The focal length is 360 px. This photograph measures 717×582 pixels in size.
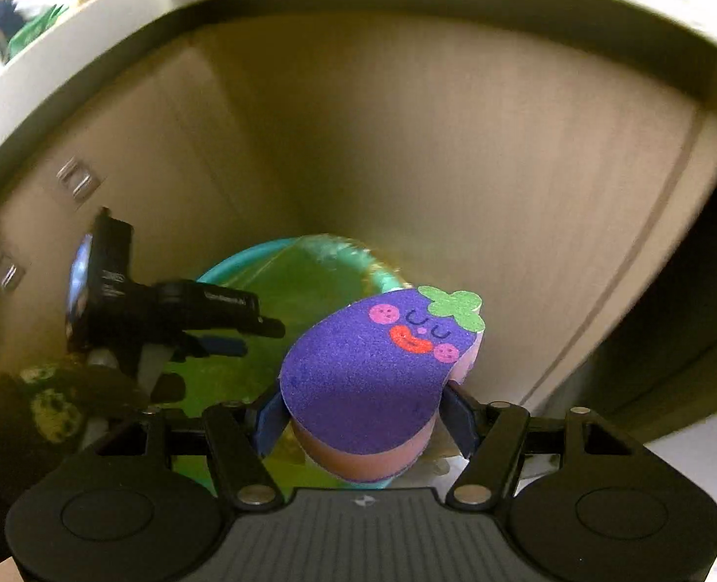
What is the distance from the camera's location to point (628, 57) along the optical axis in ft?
0.33

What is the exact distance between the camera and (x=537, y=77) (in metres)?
0.14

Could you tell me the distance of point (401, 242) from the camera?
35.7 centimetres

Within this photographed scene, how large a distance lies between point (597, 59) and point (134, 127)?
1.186 feet

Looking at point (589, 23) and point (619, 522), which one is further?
point (589, 23)

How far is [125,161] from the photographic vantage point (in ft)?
0.94

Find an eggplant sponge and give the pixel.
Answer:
(360, 376)

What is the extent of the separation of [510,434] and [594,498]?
0.03 meters

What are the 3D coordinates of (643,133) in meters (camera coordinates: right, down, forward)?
(0.137, -0.078, 0.124)

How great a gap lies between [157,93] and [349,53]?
0.20 meters

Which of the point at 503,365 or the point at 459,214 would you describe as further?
the point at 503,365

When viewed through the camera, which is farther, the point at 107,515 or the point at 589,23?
the point at 589,23

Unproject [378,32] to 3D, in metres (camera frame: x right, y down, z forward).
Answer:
(0.011, -0.152, 0.176)

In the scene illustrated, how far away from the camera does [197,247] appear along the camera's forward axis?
40.9 cm

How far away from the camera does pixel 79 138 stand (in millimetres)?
235

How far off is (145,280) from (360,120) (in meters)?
0.29

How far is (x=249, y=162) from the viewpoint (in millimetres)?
392

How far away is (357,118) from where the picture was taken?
254 mm
